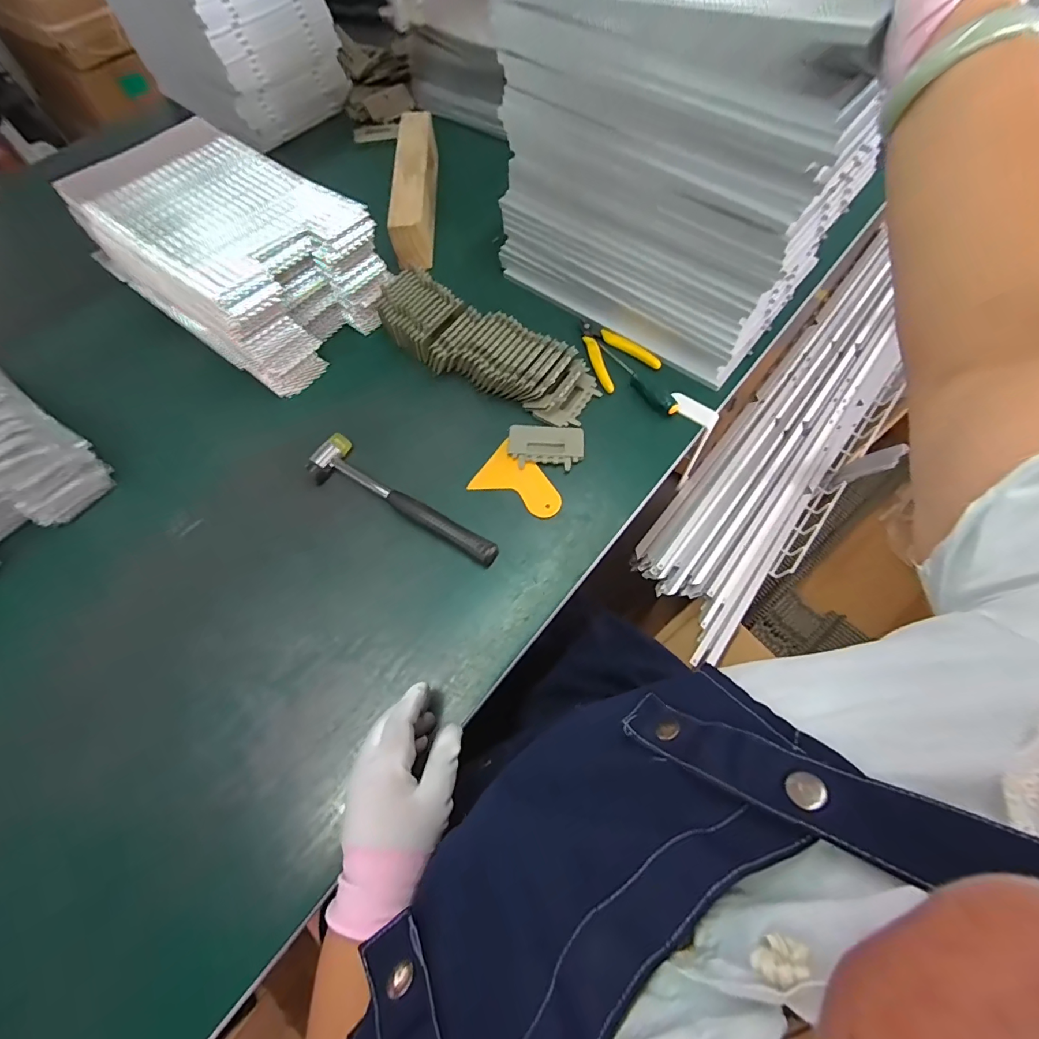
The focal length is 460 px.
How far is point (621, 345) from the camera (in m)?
0.580
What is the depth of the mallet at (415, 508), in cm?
50.1
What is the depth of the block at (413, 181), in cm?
69.0
